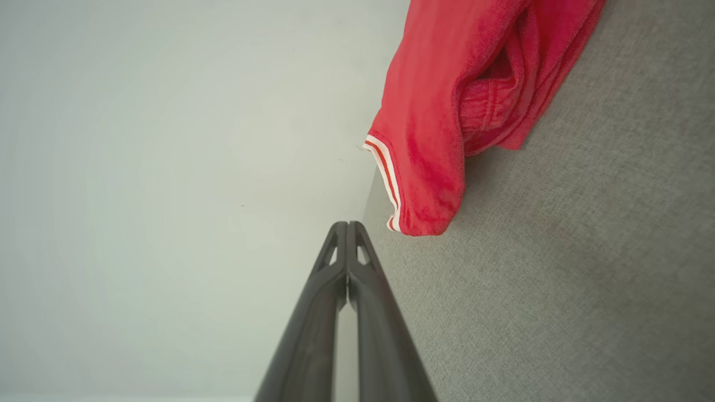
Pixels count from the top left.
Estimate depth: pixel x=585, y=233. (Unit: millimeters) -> 126
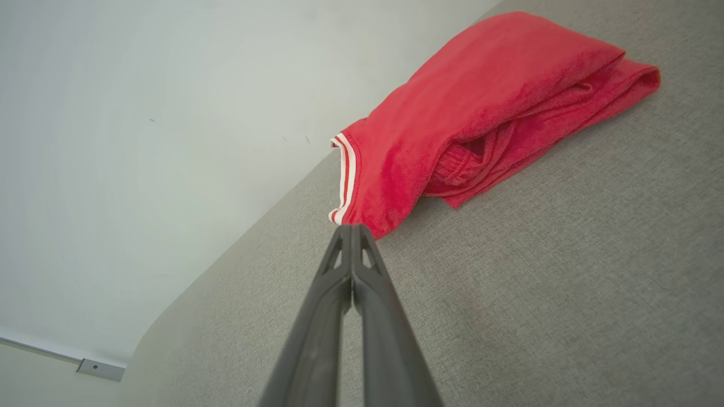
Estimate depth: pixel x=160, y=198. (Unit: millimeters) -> 607
